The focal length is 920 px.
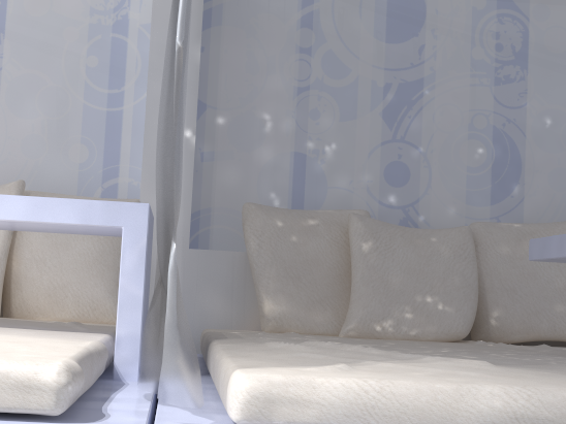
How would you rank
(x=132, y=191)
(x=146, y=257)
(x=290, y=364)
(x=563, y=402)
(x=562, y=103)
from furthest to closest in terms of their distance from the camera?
(x=562, y=103), (x=132, y=191), (x=146, y=257), (x=290, y=364), (x=563, y=402)

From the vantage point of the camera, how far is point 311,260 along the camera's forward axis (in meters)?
3.49

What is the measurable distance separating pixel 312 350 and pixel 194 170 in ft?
5.81

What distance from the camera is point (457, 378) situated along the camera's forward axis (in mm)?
1653

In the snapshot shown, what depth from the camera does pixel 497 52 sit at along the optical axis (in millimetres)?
3958

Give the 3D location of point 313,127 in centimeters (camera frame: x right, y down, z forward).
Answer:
(13, -35, 384)

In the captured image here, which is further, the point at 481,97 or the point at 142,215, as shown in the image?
the point at 481,97

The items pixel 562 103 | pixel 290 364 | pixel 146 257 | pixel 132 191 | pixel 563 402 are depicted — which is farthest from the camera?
pixel 562 103

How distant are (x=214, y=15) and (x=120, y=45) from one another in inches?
16.2

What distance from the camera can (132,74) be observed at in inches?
148

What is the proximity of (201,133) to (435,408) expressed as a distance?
2401 millimetres

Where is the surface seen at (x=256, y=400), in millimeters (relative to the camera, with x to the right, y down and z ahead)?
(-44, 314, 1516)

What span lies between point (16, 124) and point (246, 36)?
102 cm

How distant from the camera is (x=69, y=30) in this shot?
12.3 feet

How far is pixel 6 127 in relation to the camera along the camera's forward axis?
3.69 meters

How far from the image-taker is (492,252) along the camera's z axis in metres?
3.59

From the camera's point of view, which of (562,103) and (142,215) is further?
(562,103)

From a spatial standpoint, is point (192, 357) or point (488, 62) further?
point (488, 62)

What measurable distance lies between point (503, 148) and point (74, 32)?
1857mm

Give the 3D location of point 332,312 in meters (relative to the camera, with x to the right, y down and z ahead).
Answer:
(0.18, 0.37, 3.42)

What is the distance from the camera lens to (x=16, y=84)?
371 cm

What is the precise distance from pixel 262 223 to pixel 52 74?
109cm

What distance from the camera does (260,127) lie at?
3811mm
